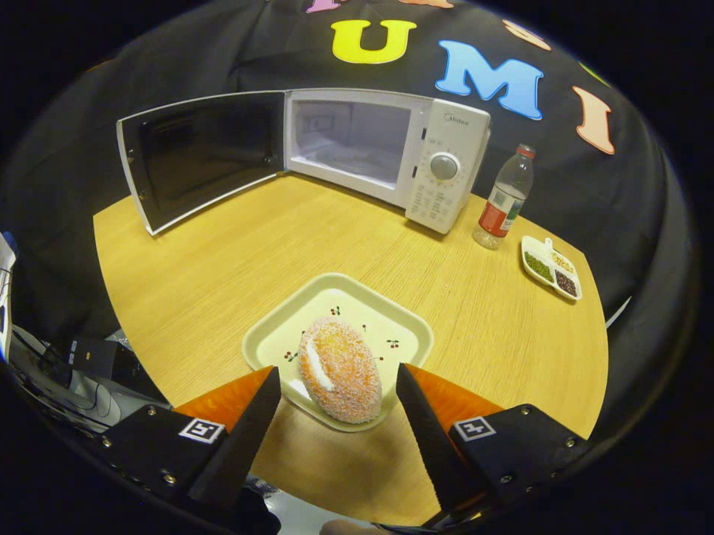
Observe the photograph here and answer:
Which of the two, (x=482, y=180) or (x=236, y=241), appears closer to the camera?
(x=236, y=241)

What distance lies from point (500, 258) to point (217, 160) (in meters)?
0.546

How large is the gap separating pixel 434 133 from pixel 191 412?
1.324ft

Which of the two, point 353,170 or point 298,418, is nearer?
point 298,418

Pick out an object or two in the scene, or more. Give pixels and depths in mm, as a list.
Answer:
- bun (340, 369): 155 mm
- microwave (381, 148): 397 mm

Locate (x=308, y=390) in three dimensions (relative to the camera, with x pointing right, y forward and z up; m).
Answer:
(-0.036, 0.157, -0.107)

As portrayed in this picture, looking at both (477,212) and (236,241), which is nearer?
(236,241)

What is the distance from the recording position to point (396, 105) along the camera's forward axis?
0.291 m

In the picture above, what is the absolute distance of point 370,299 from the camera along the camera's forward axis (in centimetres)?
25.7

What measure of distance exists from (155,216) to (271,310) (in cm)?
27.7

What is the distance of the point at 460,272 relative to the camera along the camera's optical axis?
33.0cm

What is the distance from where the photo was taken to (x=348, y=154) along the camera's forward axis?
0.442 metres

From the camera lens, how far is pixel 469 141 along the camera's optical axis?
10.07 inches

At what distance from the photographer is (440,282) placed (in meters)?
0.307

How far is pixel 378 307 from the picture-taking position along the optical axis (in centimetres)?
25.4

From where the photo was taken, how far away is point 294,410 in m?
0.163

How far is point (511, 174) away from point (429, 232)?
0.188 metres

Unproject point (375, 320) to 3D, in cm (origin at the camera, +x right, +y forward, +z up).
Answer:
(2.1, 24.6, -6.4)
